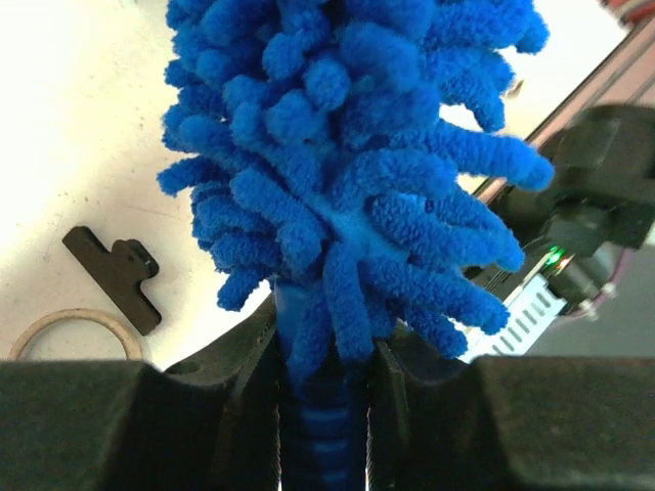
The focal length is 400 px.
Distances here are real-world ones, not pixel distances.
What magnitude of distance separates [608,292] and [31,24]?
56.1cm

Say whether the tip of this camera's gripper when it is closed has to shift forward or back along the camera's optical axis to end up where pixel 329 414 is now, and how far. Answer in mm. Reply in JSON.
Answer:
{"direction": "back", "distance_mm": 51}

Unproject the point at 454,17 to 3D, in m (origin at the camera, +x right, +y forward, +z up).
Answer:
(0.024, 0.075, 0.043)

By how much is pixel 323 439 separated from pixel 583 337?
36.2 centimetres

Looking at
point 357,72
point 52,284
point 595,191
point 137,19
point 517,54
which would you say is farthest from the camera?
point 517,54

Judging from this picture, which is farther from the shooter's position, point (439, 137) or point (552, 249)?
point (552, 249)

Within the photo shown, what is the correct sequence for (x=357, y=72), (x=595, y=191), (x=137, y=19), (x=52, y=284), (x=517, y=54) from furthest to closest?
(x=517, y=54) → (x=137, y=19) → (x=52, y=284) → (x=595, y=191) → (x=357, y=72)

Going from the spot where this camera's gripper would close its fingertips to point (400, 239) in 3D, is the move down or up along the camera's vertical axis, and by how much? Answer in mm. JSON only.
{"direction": "up", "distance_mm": 19}

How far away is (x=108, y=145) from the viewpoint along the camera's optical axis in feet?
1.086

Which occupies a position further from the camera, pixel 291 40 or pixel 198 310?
pixel 198 310

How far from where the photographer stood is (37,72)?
0.329 m

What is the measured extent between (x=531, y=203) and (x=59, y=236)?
37.9 cm

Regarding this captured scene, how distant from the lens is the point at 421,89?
0.076 m

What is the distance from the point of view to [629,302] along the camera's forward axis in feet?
1.246

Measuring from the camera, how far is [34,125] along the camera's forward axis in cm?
32.4

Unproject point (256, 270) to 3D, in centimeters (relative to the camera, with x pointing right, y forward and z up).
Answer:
(-1.9, 10.5, -0.7)

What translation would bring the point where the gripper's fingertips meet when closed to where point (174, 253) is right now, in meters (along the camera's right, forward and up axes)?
(-0.124, 0.179, 0.011)

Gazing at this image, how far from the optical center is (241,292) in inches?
4.16

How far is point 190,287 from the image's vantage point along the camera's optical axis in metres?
0.327

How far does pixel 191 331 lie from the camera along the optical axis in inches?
12.73

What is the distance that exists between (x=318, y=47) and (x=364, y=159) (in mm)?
25

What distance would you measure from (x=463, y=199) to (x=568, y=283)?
13.21 inches

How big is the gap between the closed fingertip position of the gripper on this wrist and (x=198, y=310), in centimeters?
20.8

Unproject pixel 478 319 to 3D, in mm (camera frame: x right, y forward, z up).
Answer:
(32, 85, -16)

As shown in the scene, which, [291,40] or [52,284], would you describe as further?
[52,284]

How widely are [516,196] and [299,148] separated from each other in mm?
306

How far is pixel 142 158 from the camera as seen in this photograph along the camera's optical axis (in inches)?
13.13
